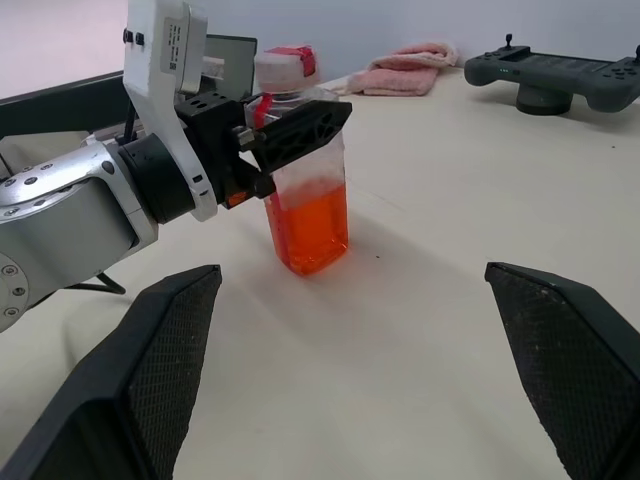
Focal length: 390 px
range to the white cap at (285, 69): 24.4 centimetres
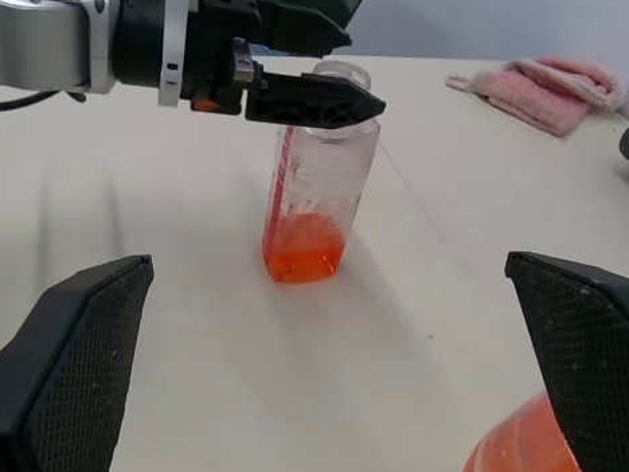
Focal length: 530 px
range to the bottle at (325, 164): 31.5 centimetres
